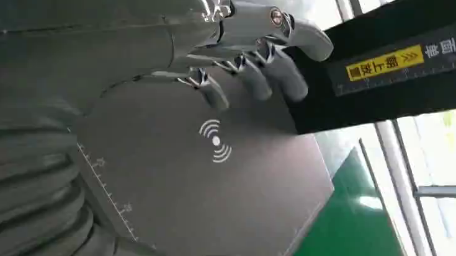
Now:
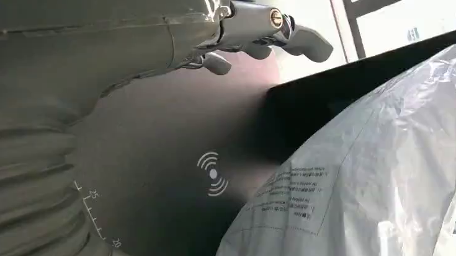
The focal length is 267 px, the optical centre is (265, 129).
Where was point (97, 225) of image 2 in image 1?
[108, 191]
